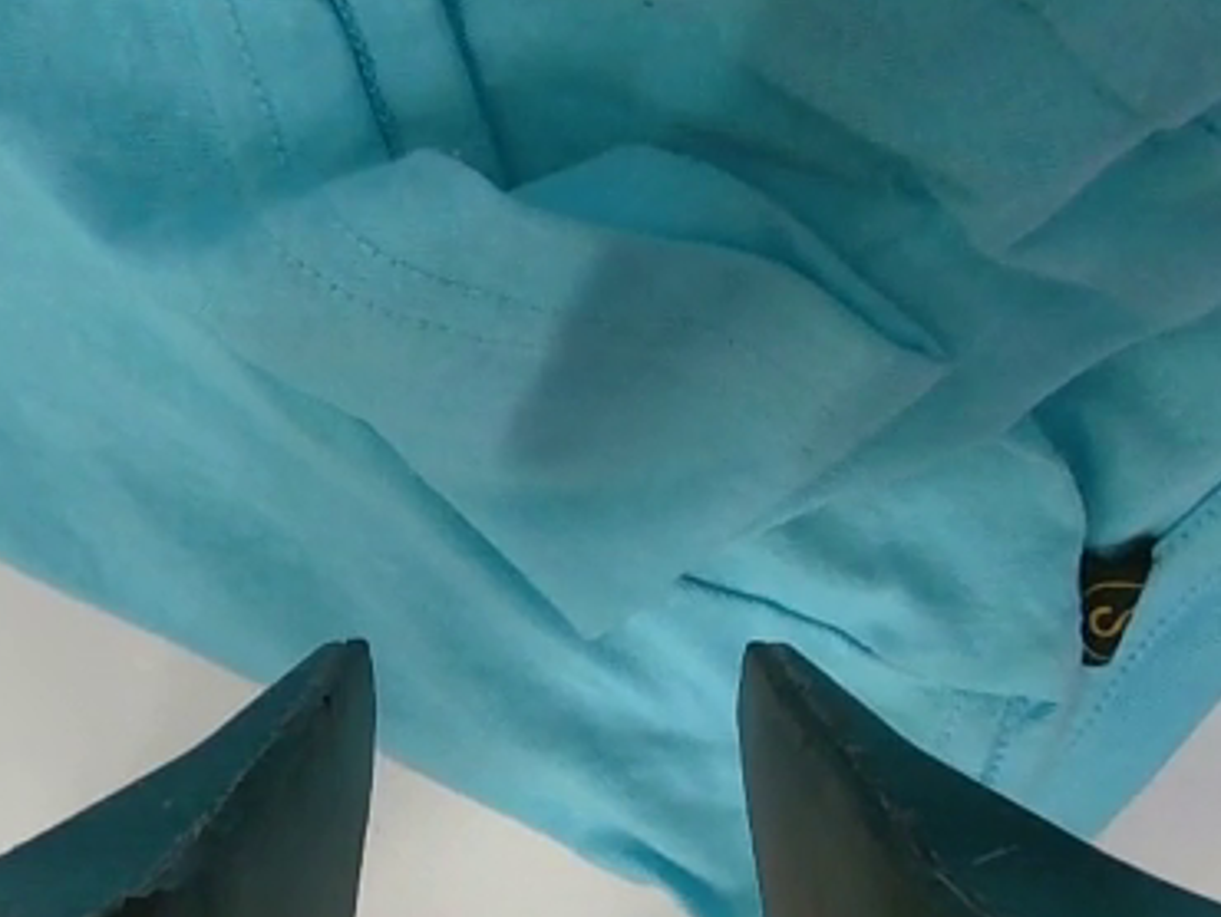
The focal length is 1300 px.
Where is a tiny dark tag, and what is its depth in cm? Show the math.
Position in the image: (1117, 575)
Opposite edges: (1117, 549), (1117, 651)
Span in the image = 651 - 549 = 102 px
True span ≈ 1.4 cm
Distance from the camera = focal length · true span / span in the image = 1300 · 1.4 / 102 = 17.8 cm
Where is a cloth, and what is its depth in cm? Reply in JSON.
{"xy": [559, 245], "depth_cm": 14.4}
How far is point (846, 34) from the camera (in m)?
0.123
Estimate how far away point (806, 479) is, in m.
0.164
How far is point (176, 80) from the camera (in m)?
0.156
